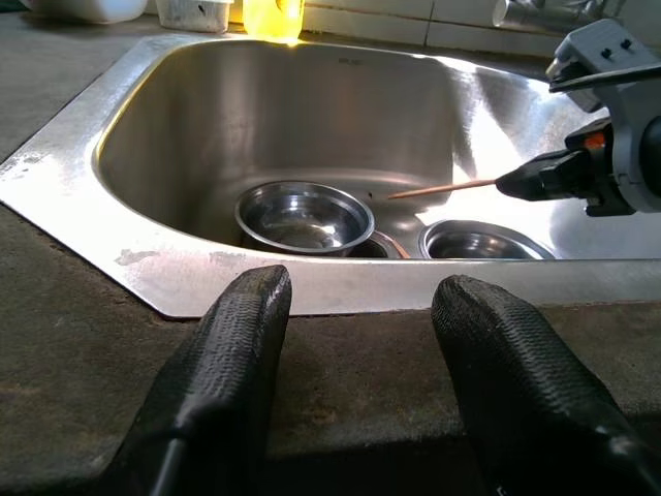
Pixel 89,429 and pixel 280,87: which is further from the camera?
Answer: pixel 280,87
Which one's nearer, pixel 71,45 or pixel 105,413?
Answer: pixel 105,413
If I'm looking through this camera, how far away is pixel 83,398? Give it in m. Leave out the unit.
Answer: 0.083
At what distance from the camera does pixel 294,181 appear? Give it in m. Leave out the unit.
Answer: 0.546
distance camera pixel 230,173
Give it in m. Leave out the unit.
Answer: 0.521
